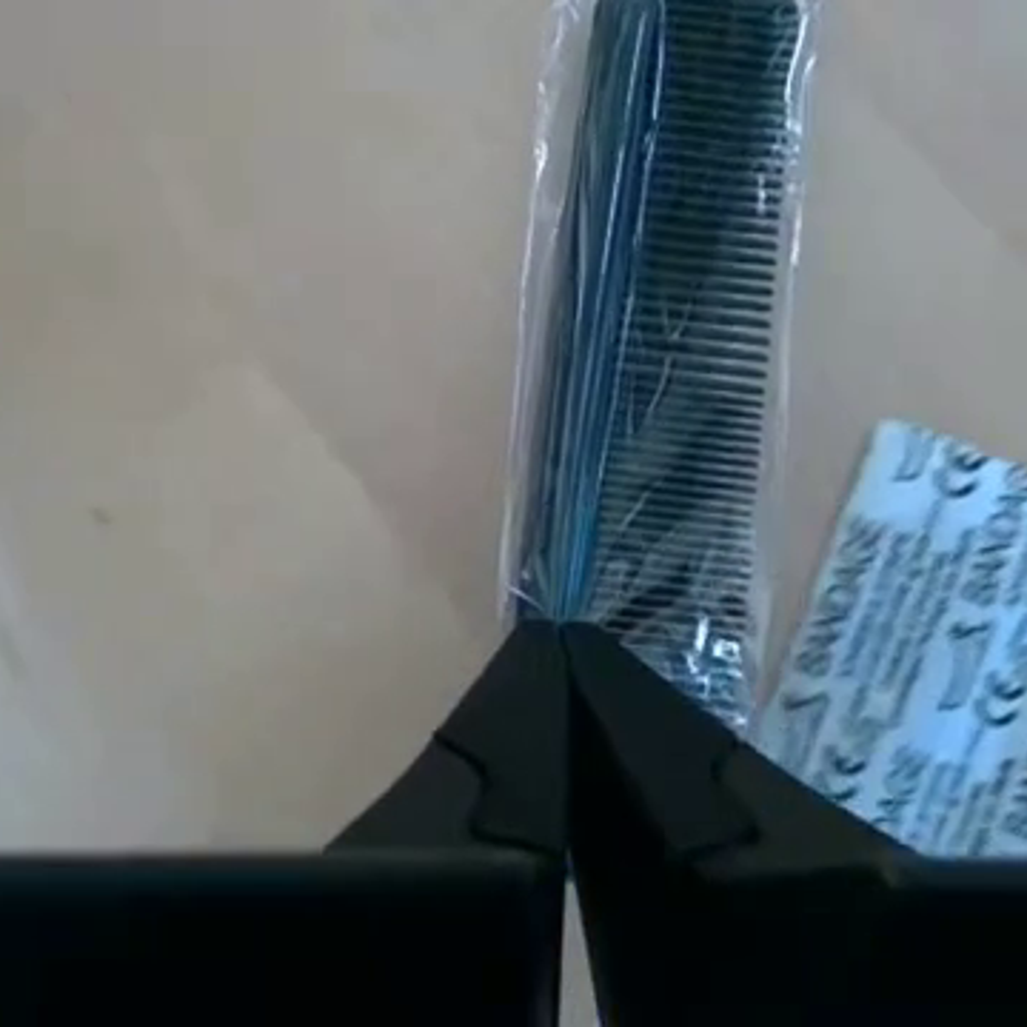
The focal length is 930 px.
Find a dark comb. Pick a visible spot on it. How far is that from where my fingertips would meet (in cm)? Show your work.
Where the fingertips would meet: at (566, 665), depth ≈ 10.9 cm
Dark comb: at (668, 315), depth ≈ 12.9 cm
Ahead = object depth - fingertip depth = 12.9 - 10.9 = 2.0 cm
Right of the fingertips ≈ 1.6 cm
Down from the fingertips ≈ -4.5 cm
Distance = √(ahead² + right² + down²) = √(2.0² + 1.6² + (-4.5)²) = 5.2 cm
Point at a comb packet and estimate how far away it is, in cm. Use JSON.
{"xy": [566, 583], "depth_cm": 12.3}
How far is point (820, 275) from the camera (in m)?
0.131
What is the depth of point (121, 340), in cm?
14.2
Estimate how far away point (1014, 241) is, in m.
0.129
